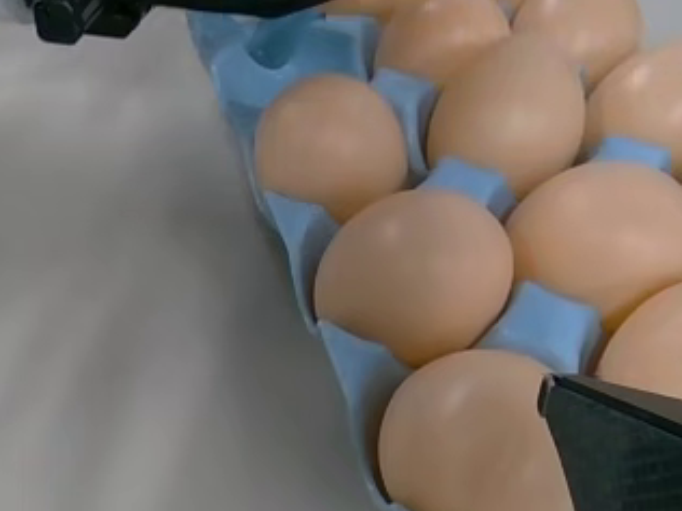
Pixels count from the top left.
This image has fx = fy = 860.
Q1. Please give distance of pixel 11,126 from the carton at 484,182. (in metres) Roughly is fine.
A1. Just about 0.17 metres.

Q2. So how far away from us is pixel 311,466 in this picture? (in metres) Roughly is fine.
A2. Estimated at 0.20 metres.

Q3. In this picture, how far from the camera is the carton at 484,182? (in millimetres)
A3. Maybe 247 millimetres.

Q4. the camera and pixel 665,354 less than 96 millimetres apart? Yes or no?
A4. No

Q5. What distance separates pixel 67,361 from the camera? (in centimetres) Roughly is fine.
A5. 22 centimetres or so.

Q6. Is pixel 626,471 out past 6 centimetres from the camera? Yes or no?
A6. Yes

